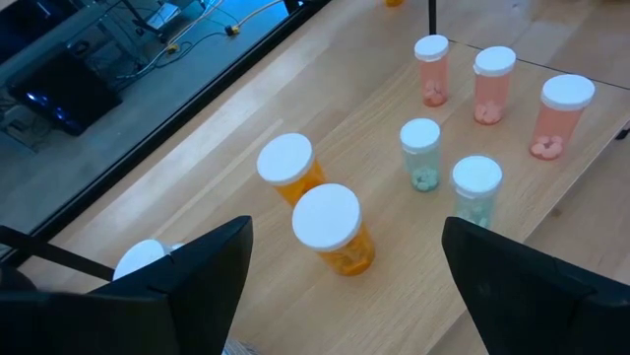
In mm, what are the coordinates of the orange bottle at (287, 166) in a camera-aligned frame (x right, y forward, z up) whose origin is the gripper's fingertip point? (-32, 124, 29)
